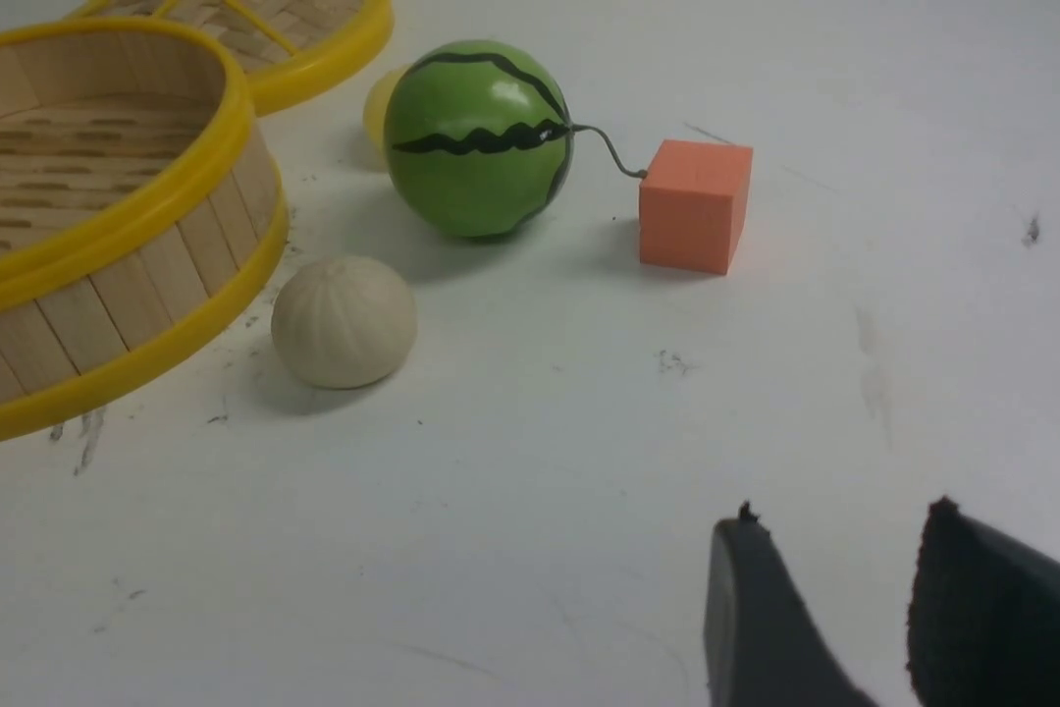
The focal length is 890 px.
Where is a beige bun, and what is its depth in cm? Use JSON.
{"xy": [344, 322], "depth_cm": 29.9}
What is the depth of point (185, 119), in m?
0.436
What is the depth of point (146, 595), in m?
0.273
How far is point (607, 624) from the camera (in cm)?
24.1
